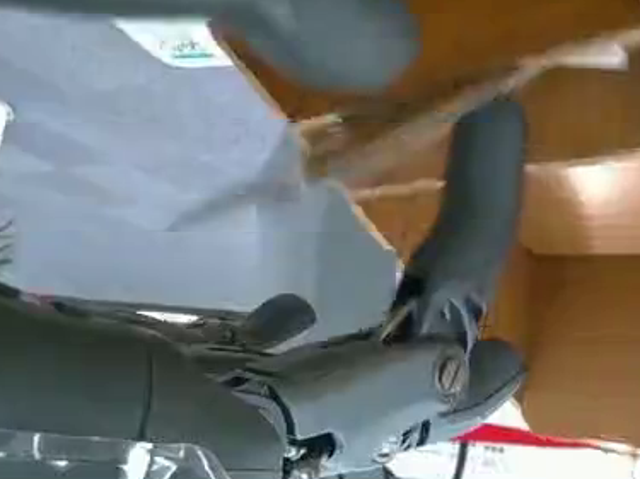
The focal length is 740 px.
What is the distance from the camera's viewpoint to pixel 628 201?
0.707 ft

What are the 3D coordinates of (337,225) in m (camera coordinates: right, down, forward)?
(0.031, -0.024, 1.236)

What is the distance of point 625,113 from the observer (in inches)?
5.53

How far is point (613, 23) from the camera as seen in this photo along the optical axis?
0.123m

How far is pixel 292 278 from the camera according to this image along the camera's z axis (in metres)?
1.230

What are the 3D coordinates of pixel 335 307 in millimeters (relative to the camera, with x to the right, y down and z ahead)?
(27, 108, 1206)

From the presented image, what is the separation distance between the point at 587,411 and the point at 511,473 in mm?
5368

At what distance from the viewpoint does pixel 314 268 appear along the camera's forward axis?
1194 millimetres

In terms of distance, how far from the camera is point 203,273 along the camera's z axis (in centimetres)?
443.2

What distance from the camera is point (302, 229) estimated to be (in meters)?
1.248

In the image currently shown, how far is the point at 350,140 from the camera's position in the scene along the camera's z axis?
163 mm

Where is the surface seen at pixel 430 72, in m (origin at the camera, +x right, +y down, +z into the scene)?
(0.023, -0.035, 0.151)

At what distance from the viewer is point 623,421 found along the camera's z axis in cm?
22.0

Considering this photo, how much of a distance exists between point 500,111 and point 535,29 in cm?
1.7
